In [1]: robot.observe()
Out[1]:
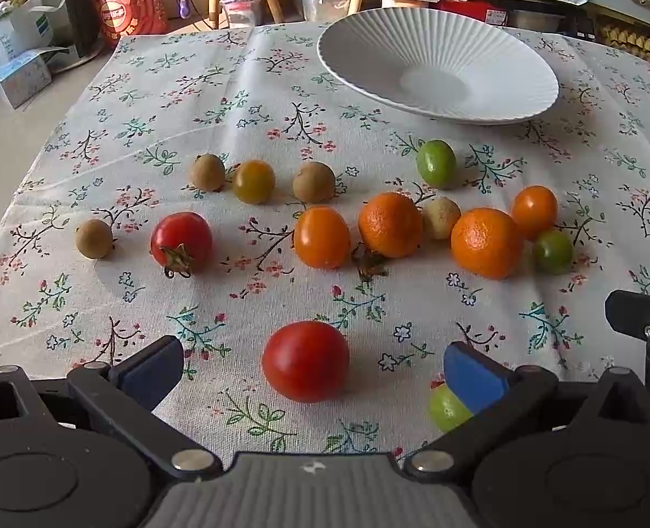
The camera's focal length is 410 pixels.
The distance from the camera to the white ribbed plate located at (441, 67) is 0.341 m.
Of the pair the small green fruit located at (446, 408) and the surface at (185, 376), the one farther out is the surface at (185, 376).
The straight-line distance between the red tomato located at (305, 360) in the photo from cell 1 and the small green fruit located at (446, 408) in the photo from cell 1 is 0.065 m.
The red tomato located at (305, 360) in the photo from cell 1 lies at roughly 0.170 m from the camera.
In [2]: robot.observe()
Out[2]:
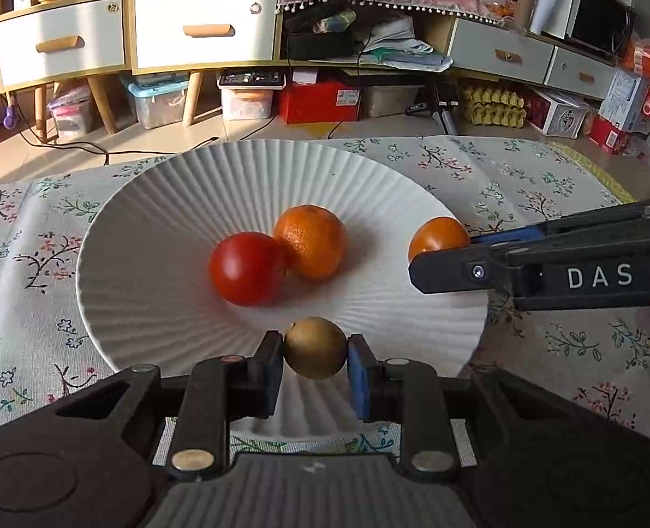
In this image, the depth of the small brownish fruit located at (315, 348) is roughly 0.138 m.
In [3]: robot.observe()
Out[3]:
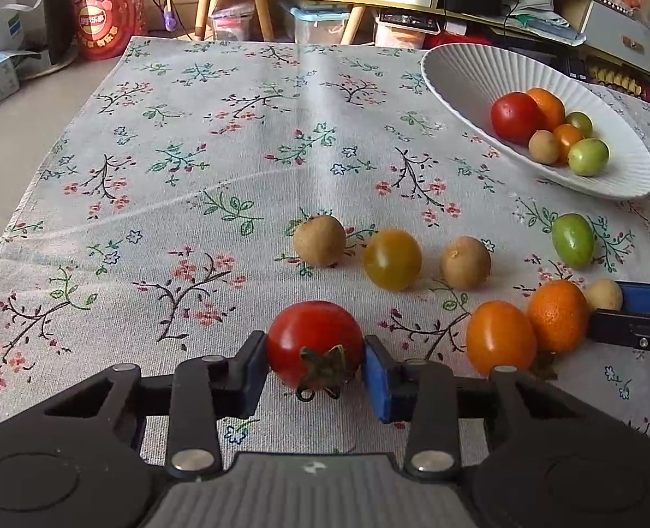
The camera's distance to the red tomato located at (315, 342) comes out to 0.136 m.
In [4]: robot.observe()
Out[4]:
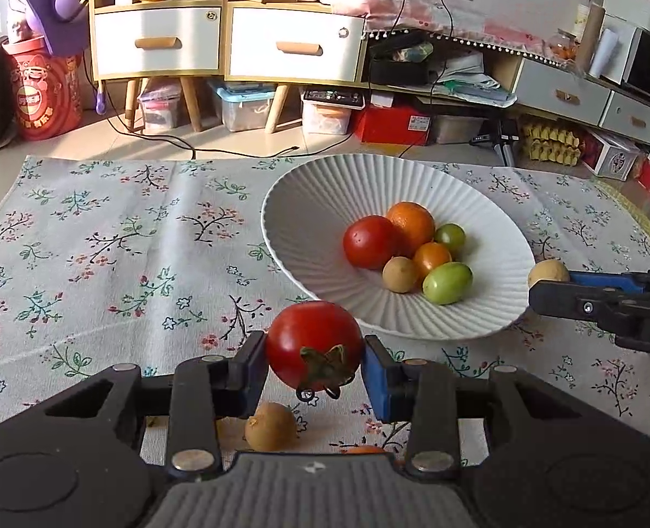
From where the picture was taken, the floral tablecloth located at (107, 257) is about 0.272 m away.
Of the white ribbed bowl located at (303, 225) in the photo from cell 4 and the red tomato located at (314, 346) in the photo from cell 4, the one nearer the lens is the red tomato.
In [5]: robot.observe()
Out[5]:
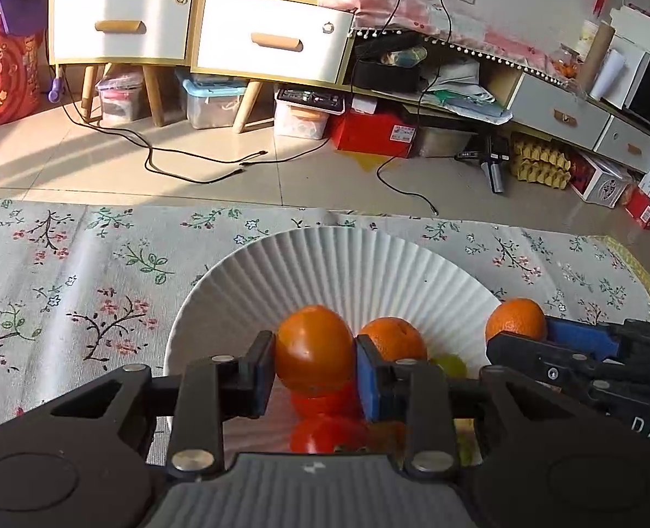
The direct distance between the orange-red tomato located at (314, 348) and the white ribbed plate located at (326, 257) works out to 0.116 m.
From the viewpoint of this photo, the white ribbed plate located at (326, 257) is 0.247 m away.
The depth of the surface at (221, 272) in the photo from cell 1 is 0.231 m.
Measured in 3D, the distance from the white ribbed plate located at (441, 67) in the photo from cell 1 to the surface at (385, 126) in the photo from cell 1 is 0.112 m.
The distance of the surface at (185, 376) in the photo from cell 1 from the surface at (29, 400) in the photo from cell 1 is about 0.129 m.
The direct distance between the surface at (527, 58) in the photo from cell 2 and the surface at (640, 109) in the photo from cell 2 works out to 0.725 m.
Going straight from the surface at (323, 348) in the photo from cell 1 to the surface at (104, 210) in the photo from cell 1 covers 0.194 m.
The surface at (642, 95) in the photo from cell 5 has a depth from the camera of 1.026 m.
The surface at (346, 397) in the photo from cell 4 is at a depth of 0.228 m.
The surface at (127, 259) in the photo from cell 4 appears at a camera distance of 0.275 m.
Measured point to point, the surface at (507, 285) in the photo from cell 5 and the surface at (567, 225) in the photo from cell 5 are 1.069 m apart.
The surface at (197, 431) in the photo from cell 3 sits 0.070 m from the camera.
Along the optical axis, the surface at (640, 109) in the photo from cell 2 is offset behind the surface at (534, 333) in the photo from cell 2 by 1.076 m.
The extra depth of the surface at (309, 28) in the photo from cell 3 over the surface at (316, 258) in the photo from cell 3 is 0.845 m.
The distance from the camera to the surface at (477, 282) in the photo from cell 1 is 0.222 m.
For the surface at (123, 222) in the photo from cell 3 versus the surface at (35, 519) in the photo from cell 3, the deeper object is the surface at (123, 222) in the photo from cell 3.
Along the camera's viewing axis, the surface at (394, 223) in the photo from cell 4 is 0.301 m out.
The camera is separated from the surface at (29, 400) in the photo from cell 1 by 0.068 m.
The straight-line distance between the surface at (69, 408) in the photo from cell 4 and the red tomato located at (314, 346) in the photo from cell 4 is 0.081 m.
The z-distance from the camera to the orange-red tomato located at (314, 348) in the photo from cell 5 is 0.136 m.
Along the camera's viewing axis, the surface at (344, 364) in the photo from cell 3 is 0.137 m out.
